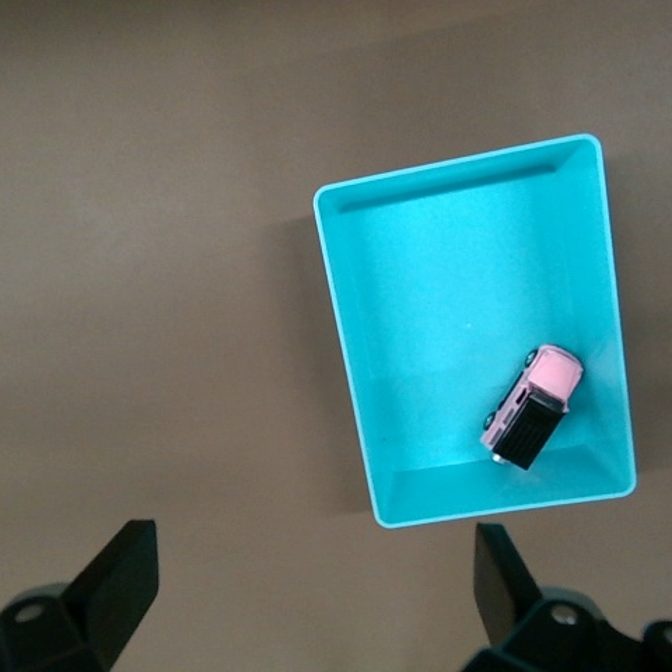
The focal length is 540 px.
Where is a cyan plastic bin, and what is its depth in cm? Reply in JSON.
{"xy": [468, 262], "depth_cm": 57.3}
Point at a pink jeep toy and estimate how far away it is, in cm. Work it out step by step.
Pixel: (524, 420)
Edges: (497, 460), (567, 353)
Apparent size = sqrt((567 - 497)**2 + (460 - 353)**2) = 128 px
Physical size ~ 12.5 cm
Depth = focal length * physical size / apparent size = 540 * 12.5 / 128 = 52.7 cm
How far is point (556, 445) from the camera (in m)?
0.60
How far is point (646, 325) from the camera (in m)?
0.57
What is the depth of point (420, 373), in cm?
59.8
